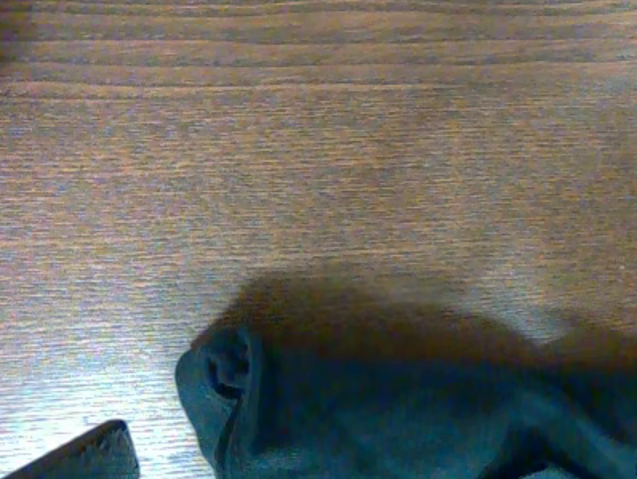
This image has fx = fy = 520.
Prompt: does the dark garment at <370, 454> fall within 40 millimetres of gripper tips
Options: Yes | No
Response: No

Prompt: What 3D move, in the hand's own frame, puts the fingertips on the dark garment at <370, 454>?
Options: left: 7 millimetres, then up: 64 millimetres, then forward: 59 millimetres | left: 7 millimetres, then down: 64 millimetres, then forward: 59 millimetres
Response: left: 7 millimetres, then down: 64 millimetres, then forward: 59 millimetres

